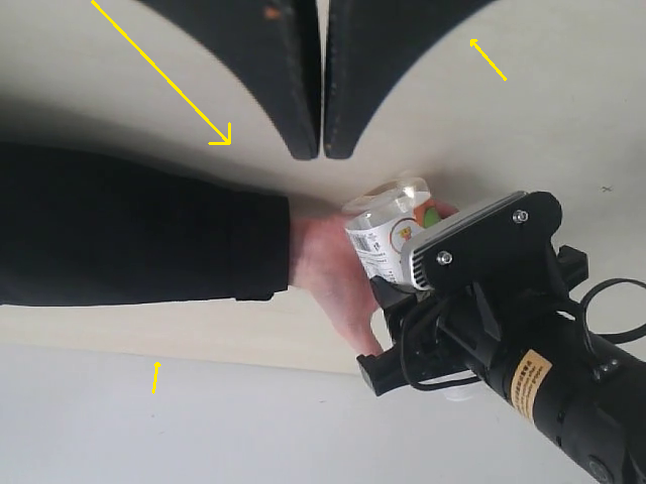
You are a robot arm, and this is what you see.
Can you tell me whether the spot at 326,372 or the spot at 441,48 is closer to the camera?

spot at 441,48

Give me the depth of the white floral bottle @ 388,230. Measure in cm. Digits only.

31.6

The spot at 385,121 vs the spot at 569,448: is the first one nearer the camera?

No

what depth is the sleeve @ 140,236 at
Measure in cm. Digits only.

35.6

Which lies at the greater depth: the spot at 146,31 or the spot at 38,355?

spot at 38,355

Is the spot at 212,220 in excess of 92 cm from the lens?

No

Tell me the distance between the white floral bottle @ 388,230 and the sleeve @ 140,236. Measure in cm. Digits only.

17.6

